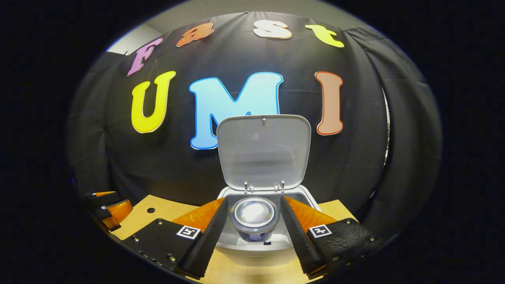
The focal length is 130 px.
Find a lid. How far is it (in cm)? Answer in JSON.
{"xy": [263, 141], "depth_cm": 24.4}
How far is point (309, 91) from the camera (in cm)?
38.5
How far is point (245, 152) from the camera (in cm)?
25.6
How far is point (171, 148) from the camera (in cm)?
43.4
